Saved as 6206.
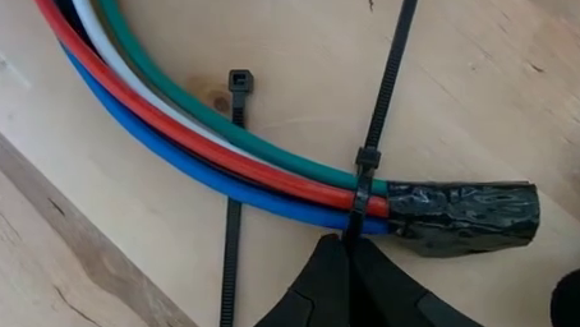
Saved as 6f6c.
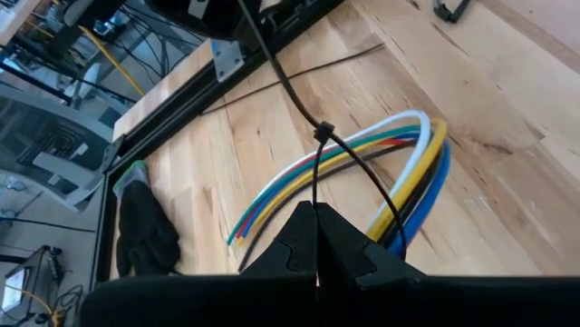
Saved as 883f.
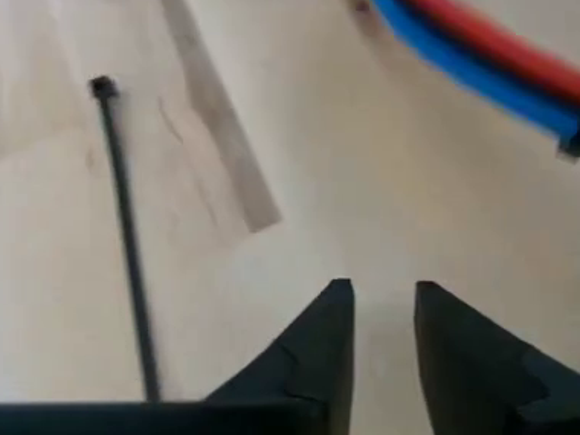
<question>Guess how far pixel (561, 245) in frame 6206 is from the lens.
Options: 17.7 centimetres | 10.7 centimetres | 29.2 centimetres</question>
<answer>10.7 centimetres</answer>
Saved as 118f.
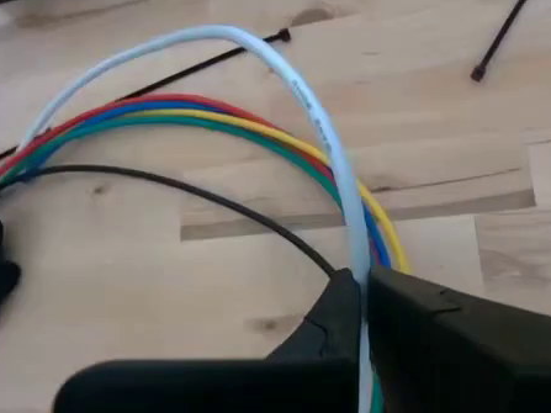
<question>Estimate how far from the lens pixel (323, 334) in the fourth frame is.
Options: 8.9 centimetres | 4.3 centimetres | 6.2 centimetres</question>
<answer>6.2 centimetres</answer>
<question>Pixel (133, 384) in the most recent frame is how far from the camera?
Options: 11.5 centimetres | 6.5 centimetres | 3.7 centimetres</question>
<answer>3.7 centimetres</answer>
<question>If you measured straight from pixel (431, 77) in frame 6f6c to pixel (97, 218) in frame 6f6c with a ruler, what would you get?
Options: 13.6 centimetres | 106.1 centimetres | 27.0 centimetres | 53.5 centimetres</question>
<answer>53.5 centimetres</answer>
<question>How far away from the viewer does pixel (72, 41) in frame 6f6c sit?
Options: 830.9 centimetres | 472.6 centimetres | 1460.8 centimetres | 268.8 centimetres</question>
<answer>268.8 centimetres</answer>
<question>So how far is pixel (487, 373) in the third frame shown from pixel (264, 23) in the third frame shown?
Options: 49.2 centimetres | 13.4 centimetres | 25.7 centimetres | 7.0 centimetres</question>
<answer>13.4 centimetres</answer>
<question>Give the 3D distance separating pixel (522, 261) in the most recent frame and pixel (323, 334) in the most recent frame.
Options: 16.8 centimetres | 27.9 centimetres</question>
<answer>16.8 centimetres</answer>
